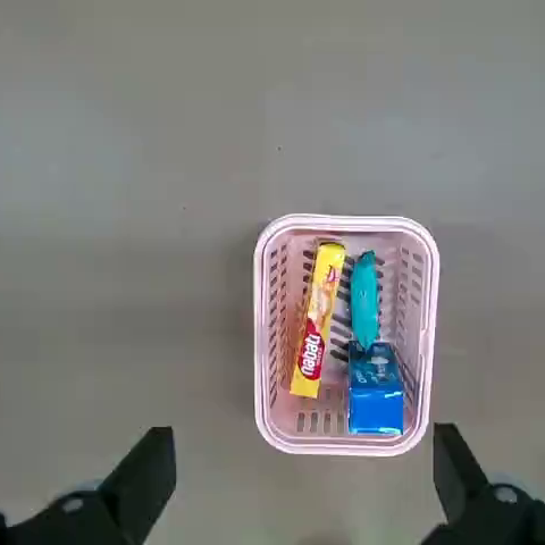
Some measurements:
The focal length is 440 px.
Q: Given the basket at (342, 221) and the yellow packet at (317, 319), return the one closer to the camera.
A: The basket.
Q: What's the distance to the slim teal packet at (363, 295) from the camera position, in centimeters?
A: Around 58.9 centimeters.
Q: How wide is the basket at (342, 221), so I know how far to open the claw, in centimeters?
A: Around 19.9 centimeters.
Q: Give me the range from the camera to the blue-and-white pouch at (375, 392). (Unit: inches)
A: Around 18.9 inches.
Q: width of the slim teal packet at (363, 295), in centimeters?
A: Around 3.8 centimeters.
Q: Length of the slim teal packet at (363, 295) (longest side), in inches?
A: Around 5.0 inches.
